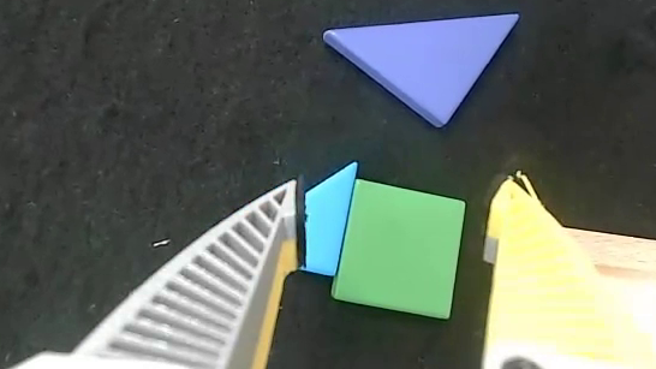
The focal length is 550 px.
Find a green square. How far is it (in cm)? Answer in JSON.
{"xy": [405, 232], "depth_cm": 15.9}
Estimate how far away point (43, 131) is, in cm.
15.8
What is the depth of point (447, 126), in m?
0.176
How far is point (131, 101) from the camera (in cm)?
16.3
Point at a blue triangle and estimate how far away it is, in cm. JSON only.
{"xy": [429, 64], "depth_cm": 17.1}
